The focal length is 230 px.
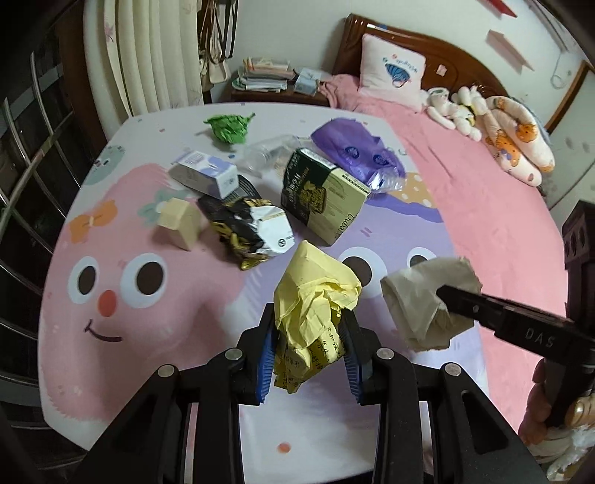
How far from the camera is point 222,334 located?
220 mm

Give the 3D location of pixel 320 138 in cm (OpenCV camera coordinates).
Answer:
(1.9, -18.2, 33.5)

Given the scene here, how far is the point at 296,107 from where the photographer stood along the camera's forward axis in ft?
1.565

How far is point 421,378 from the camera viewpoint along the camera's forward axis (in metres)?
0.065

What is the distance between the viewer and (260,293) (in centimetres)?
24.9

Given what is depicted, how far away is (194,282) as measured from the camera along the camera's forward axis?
0.789 ft

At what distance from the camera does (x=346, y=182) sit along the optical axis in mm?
232

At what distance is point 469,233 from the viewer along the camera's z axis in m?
0.594

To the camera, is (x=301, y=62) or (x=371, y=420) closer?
(x=371, y=420)

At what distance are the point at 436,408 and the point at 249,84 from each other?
1250 mm

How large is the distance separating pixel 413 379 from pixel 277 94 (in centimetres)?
118.8

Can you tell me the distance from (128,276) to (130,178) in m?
0.196

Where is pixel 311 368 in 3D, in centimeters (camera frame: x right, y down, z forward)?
(0.1, 5.4, 9.7)

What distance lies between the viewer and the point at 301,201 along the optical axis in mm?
273

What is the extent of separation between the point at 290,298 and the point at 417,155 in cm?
84.5

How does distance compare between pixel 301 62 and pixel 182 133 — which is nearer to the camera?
pixel 182 133

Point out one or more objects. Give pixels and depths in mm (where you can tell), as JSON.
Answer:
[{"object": "desk", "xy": [115, 363]}, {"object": "crumpled yellow wrapper", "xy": [316, 298], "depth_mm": 103}, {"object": "clear bag", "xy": [268, 153]}]

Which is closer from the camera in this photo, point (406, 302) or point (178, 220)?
point (406, 302)
